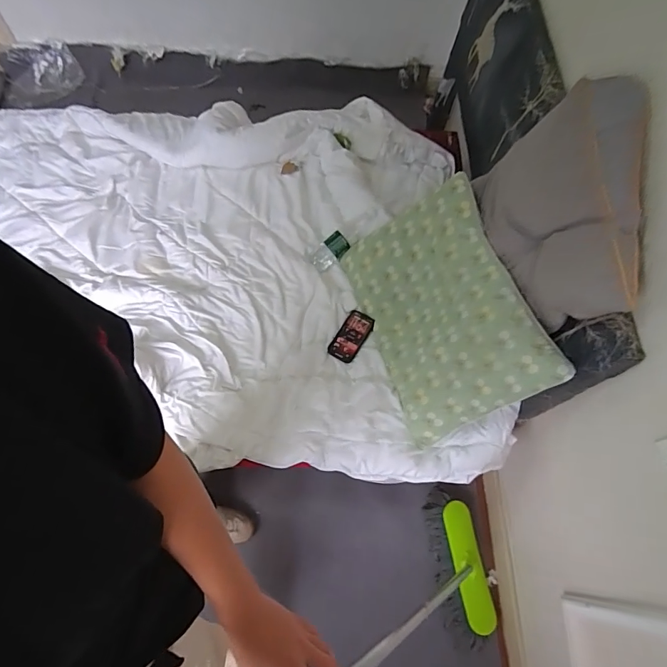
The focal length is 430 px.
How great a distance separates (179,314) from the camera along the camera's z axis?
3.905 feet

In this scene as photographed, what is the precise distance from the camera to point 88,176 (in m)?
1.45

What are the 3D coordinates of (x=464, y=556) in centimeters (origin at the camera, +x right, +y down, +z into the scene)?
(38.6, 65.9, 120.6)

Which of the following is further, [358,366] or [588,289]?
[358,366]

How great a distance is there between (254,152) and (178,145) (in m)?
0.26

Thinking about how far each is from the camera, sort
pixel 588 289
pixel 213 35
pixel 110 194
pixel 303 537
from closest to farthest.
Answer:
pixel 588 289
pixel 303 537
pixel 110 194
pixel 213 35

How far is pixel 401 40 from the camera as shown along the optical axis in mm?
1922

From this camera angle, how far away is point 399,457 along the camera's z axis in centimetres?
101.7

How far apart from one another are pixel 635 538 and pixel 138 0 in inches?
103.36

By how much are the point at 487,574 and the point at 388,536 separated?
30.5 centimetres

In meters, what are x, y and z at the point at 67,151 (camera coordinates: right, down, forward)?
(-0.900, -0.604, 1.489)

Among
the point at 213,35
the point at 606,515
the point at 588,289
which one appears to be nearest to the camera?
the point at 588,289

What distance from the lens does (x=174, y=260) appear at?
4.251 feet

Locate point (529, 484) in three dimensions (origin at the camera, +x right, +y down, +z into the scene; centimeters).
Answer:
(55.0, 43.0, 117.7)

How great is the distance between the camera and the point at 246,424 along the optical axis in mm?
1053

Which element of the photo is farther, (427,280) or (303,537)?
(303,537)

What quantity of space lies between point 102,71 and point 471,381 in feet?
7.60

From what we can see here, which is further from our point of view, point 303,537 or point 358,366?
point 303,537

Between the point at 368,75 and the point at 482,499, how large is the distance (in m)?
1.93

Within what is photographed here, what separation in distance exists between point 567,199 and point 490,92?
675 mm

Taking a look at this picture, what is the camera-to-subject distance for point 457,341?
96.3cm

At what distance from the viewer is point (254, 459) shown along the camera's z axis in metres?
1.03

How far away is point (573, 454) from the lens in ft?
3.61
